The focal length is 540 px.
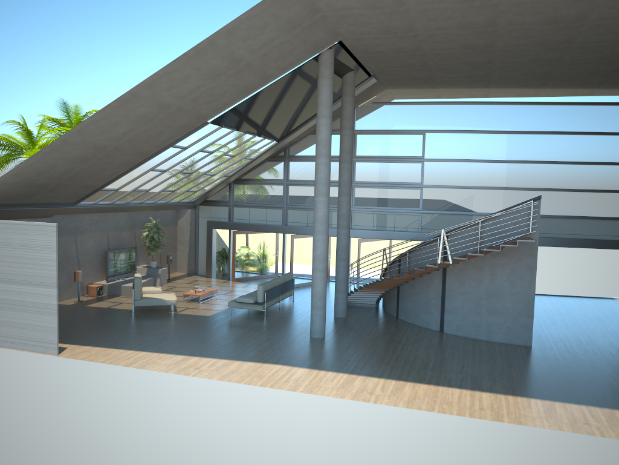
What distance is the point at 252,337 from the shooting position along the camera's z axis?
13003 mm

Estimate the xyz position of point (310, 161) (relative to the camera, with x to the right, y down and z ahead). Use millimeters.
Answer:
(33, -2568, 19551)

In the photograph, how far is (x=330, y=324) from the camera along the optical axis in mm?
14536

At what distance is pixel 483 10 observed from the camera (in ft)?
33.7

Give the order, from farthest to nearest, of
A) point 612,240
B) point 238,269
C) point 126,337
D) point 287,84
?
point 238,269 → point 612,240 → point 287,84 → point 126,337

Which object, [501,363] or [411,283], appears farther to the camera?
[411,283]

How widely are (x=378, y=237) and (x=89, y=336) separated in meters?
9.95

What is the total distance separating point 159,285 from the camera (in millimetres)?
19327

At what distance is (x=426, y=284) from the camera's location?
14.4 m

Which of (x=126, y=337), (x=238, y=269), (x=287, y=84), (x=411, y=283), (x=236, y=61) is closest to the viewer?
(x=236, y=61)

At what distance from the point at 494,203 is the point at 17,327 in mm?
14474

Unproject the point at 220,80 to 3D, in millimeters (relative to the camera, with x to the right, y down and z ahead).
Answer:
(-1927, -3295, 11664)

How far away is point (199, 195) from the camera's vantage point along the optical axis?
20.6 meters

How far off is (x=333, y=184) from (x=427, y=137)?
11.9 feet

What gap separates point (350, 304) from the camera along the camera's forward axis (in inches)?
677

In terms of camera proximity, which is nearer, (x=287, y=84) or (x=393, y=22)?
(x=393, y=22)

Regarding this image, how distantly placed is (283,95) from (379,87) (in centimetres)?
485

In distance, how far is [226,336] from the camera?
13.0m

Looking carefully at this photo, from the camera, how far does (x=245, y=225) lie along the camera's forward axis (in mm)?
20463

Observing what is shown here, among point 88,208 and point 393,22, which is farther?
point 88,208

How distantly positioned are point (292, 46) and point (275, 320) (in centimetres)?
718

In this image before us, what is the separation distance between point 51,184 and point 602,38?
13113 millimetres

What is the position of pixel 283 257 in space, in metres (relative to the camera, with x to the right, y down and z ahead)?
(-0.99, 0.94, 20.14)
